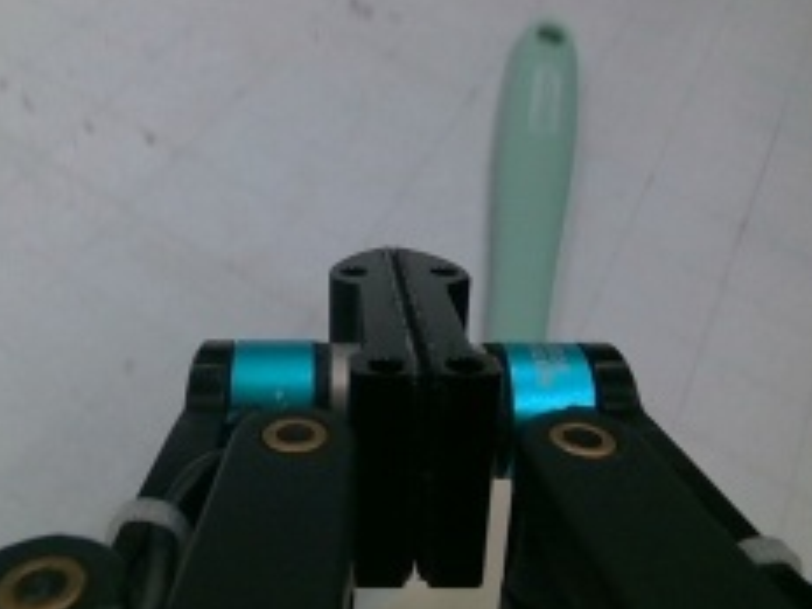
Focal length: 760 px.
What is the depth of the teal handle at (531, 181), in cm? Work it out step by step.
True size ~ 1.8 cm
Endpoints: (496, 180), (569, 183)
Size in the image = sqrt((569 - 496)**2 + (183 - 180)**2) = 73 px
Depth = focal length * true size / size in the image = 760 * 1.8 / 73 = 18.7 cm
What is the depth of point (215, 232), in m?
0.164
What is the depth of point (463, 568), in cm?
7.8
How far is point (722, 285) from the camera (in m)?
0.170
